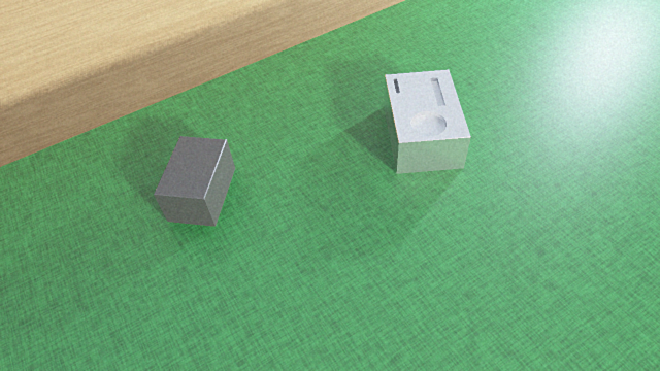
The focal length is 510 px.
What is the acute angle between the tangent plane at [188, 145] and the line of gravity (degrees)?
90°

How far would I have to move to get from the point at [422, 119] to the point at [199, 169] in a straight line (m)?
0.22 metres

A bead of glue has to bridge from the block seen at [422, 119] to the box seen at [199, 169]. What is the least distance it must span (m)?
0.16 metres

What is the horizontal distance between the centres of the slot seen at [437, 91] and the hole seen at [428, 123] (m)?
0.05 metres

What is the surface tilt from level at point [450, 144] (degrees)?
90°

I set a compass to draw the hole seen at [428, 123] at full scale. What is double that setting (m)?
0.03 metres

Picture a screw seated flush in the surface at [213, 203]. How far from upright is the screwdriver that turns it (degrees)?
90°

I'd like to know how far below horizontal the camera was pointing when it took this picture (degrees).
51°

